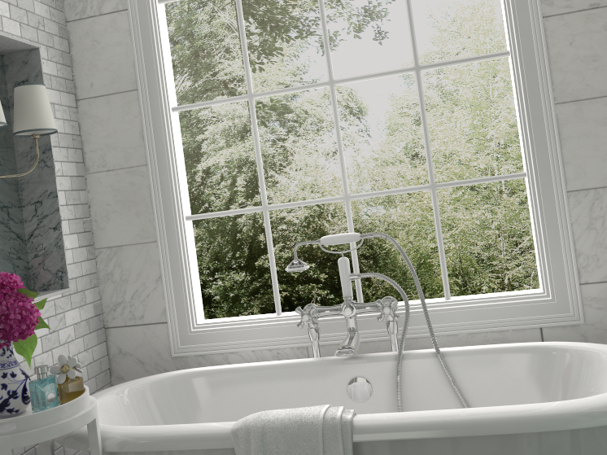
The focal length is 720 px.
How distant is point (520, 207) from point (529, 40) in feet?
17.1

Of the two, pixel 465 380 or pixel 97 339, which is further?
pixel 97 339

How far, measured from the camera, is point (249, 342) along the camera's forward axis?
3.34m

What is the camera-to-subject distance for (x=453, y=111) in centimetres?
805

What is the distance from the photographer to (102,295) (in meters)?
3.47

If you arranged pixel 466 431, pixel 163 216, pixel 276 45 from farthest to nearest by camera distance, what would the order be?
pixel 276 45 → pixel 163 216 → pixel 466 431

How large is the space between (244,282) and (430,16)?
3.75m

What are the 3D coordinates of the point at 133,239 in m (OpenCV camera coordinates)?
(-0.81, 0.06, 3.42)

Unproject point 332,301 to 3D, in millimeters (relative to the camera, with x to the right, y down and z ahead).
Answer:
(332, 857, 8458)

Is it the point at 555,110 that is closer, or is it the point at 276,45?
the point at 555,110

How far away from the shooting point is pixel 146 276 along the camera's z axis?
342 centimetres

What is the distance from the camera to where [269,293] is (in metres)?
8.60

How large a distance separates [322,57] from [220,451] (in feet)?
21.7

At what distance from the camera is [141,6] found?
3.34m

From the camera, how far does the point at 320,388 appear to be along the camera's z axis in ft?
9.78

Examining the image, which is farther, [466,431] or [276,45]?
[276,45]

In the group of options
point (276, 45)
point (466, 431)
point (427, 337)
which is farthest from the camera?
point (276, 45)

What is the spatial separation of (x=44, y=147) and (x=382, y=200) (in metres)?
5.49

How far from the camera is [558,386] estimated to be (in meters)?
2.74

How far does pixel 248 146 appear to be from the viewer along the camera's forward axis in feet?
28.0

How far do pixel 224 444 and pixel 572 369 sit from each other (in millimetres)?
1327

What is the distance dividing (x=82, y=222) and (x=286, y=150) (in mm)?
5218

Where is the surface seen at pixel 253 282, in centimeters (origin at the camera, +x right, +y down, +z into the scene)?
(-60, 65, 863)
